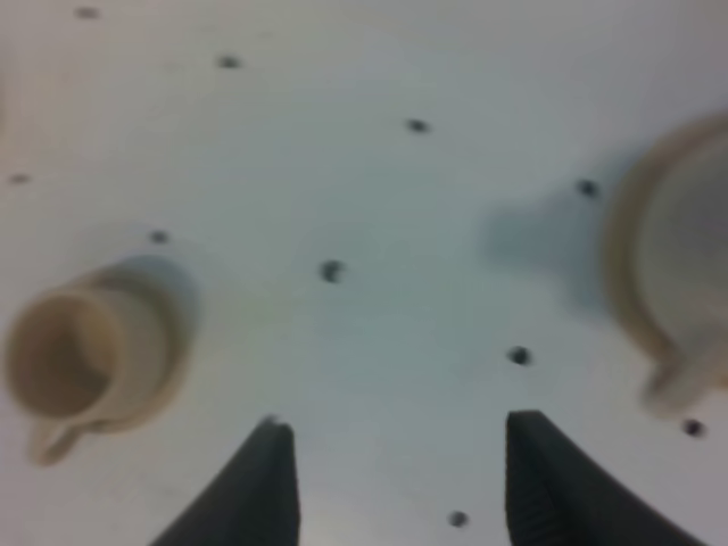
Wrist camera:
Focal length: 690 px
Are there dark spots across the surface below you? Yes, dark spots are scattered in rows across it.
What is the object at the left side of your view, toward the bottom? A beige cup with a handle
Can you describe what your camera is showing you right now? I'm looking down at a pale surface dotted with rows of dark holes, and the view is rather blurry. A beige cup with a handle is at the left, and a round, pale object with a beige rim is partly cut off at the right. My two dark gripper fingers reach in from the bottom edge.
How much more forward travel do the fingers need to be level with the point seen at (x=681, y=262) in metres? Roughly 0.10 metres.
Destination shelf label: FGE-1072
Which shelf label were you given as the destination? The destination shelf label is FGE-1072.
